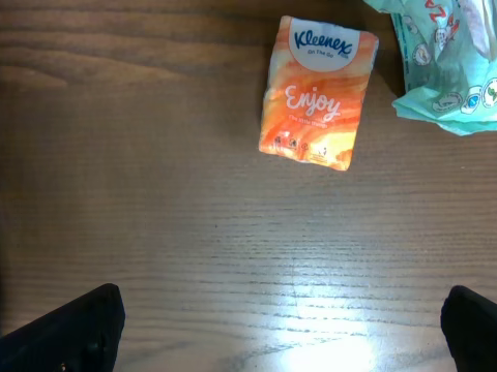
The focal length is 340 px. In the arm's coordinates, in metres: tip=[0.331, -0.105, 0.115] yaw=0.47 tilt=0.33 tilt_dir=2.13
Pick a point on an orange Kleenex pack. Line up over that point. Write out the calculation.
Orange Kleenex pack: at (319, 94)
Spot straight below the gripper: (285, 214)
Offset right in the picture: about 0.017 m
Offset up in the picture: about 0.071 m
Picture right, in the arm's axes = (cos(yaw), sin(yaw)) = (cos(0.47), sin(0.47)) = (0.892, 0.453)
Picture up, in the arm's axes = (-sin(yaw), cos(yaw)) = (-0.453, 0.892)
Move = offset right * picture right + offset up * picture up = 0.017 * (0.892, 0.453) + 0.071 * (-0.453, 0.892) = (-0.017, 0.071) m
Goal = tip + move = (0.331, -0.105) + (-0.017, 0.071) = (0.314, -0.034) m
Length of the move = sqrt((-0.017)^2 + 0.071^2) = 0.073 m
Lined up already (within 0.02 m)? 0.073 >= 0.02, so no
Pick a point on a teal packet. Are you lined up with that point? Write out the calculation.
Teal packet: at (459, 62)
Spot straight below the gripper: (285, 214)
Offset right in the picture: about 0.082 m
Offset up in the picture: about 0.085 m
Picture right, in the arm's axes = (cos(yaw), sin(yaw)) = (cos(0.47), sin(0.47)) = (0.892, 0.453)
Picture up, in the arm's axes = (-sin(yaw), cos(yaw)) = (-0.453, 0.892)
Move = offset right * picture right + offset up * picture up = 0.082 * (0.892, 0.453) + 0.085 * (-0.453, 0.892) = (0.035, 0.113) m
Goal = tip + move = (0.331, -0.105) + (0.035, 0.113) = (0.366, 0.008) m
Length of the move = sqrt(0.035^2 + 0.113^2) = 0.118 m
Lined up (within 0.02 m)? 0.118 >= 0.02, so no
